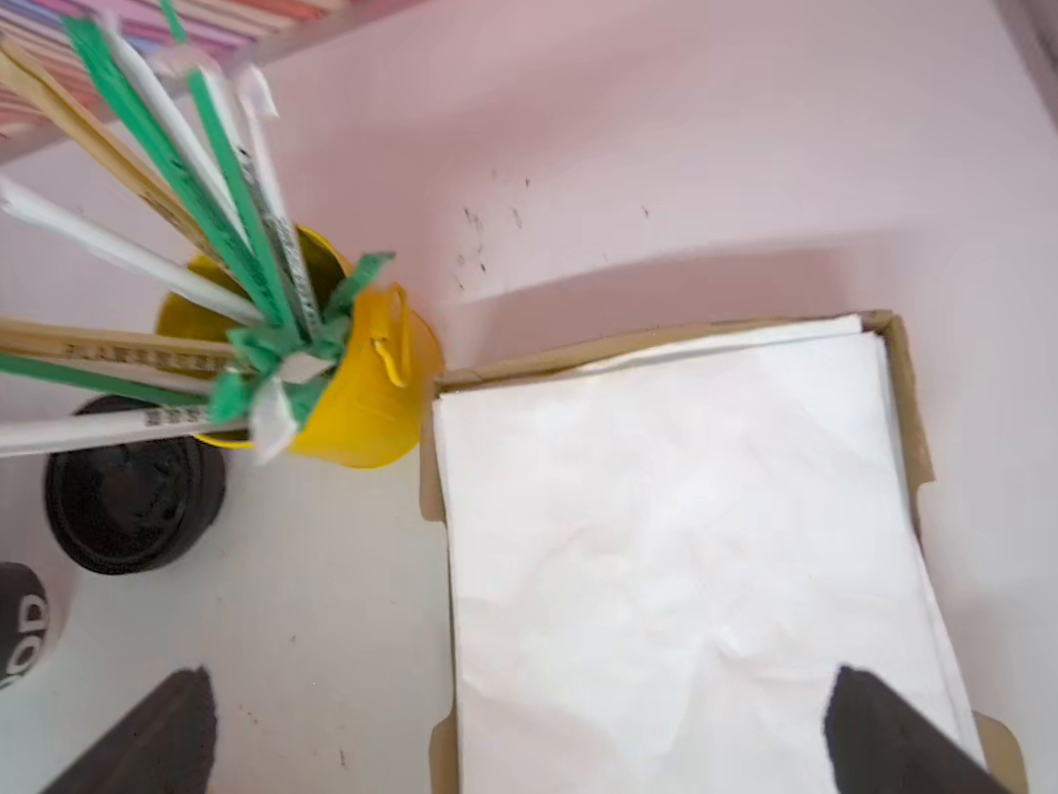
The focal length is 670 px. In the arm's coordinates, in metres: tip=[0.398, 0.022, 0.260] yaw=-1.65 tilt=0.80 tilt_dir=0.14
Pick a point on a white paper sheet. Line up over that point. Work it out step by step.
White paper sheet: at (685, 552)
Where the gripper would land: (624, 607)
Offset right in the picture ≈ 0.027 m
Offset up in the picture ≈ 0.022 m
Picture right, in the arm's axes = (cos(yaw), sin(yaw)) = (cos(-1.65), sin(-1.65)) = (-0.079, -0.997)
Picture up, in the arm's axes = (-sin(yaw), cos(yaw)) = (0.997, -0.079)
Move = offset right · picture right + offset up · picture up = 0.027 · (-0.079, -0.997) + 0.022 · (0.997, -0.079) = (0.020, -0.029) m
New position = tip + move = (0.398, 0.022) + (0.020, -0.029) = (0.418, -0.007) m
Distance to move = √(0.020² + (-0.029)²) = 0.035 m
Lined up before moving (within 0.02 m)? 0.035 ≥ 0.02, so no
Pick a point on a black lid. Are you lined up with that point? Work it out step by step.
Black lid: at (130, 499)
Where the gripper would land: (624, 607)
Offset right in the picture ≈ -0.280 m
Offset up in the picture ≈ 0.046 m
Picture right, in the arm's axes = (cos(yaw), sin(yaw)) = (cos(-1.65), sin(-1.65)) = (-0.079, -0.997)
Picture up, in the arm's axes = (-sin(yaw), cos(yaw)) = (0.997, -0.079)
Move = offset right · picture right + offset up · picture up = -0.280 · (-0.079, -0.997) + 0.046 · (0.997, -0.079) = (0.068, 0.276) m
New position = tip + move = (0.398, 0.022) + (0.068, 0.276) = (0.466, 0.298) m
Distance to move = √(0.068² + 0.276²) = 0.284 m
Lined up (within 0.02 m)? 0.284 ≥ 0.02, so no
